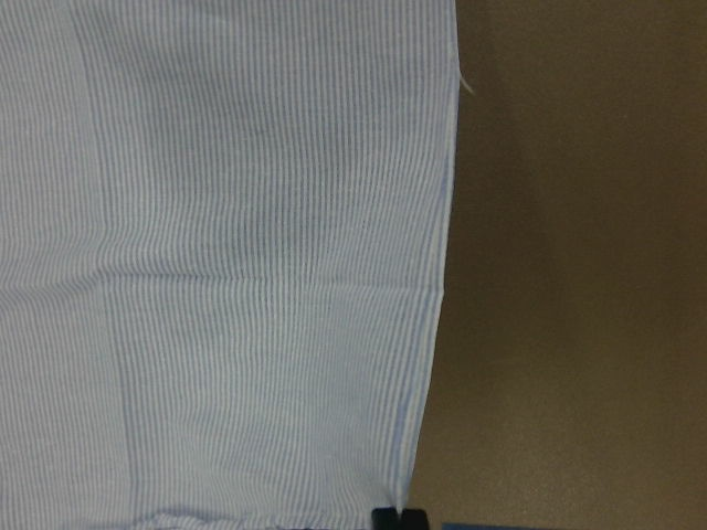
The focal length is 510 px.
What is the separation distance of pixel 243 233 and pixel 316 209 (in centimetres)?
3.2

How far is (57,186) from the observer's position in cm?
22.3

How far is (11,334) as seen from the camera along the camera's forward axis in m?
0.23

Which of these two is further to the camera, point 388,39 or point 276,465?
point 276,465

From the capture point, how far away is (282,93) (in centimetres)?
20.7

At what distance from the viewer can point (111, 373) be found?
0.745 ft

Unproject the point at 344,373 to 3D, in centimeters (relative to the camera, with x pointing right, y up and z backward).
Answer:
(-0.4, -4.4, -20.5)

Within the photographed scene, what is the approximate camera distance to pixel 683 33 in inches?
7.54

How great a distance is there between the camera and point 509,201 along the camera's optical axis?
0.674 ft

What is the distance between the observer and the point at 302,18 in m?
0.20

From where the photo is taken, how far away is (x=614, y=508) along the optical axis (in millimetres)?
216

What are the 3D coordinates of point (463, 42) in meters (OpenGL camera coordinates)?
(0.043, 0.087, -0.200)

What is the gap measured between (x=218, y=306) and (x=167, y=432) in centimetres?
6.3

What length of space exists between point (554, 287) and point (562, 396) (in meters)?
0.05

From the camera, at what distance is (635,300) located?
20.5 centimetres

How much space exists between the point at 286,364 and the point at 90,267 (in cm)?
9.5

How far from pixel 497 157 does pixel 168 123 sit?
13.7 cm

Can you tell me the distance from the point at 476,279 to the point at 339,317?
0.06m

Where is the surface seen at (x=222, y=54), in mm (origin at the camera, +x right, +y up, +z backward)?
(-54, 85, -208)
